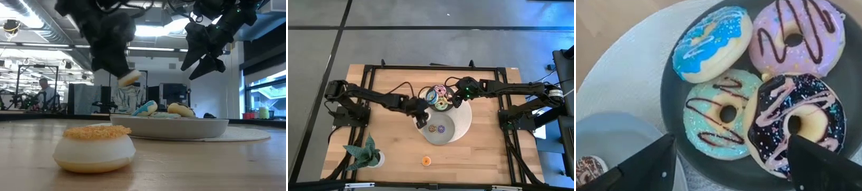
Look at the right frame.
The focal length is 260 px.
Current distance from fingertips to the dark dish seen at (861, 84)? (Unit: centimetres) about 16.3cm
